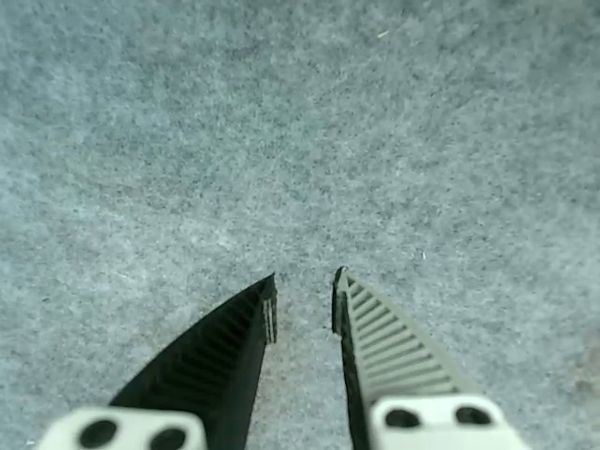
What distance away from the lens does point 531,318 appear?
0.511 feet

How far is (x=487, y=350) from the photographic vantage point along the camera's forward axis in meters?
0.161

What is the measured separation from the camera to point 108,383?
0.553ft

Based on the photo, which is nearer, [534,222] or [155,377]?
[155,377]

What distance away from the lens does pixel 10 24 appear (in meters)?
0.120

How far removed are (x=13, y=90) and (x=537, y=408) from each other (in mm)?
220

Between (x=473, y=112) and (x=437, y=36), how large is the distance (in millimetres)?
25

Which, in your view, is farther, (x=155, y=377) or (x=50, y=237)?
(x=50, y=237)

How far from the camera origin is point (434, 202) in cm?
13.9

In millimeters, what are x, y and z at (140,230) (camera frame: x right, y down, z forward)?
(-54, 2, 143)

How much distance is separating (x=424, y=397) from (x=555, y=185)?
9.5 centimetres

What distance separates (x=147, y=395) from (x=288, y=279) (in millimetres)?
74

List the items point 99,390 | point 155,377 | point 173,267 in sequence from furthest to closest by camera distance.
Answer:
point 99,390
point 173,267
point 155,377

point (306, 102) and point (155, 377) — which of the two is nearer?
point (155, 377)

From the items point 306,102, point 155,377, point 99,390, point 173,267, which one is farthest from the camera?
point 99,390

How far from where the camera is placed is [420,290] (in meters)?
0.151

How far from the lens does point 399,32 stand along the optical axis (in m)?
0.120

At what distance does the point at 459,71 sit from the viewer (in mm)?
124

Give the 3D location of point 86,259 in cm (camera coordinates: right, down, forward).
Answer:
(-7.4, 1.2, 14.8)

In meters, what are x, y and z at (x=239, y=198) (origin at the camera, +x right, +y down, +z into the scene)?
(-0.020, -0.009, 0.139)

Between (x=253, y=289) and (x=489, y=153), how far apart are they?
8.4 centimetres

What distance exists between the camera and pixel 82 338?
0.161 metres

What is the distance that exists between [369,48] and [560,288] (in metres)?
0.107
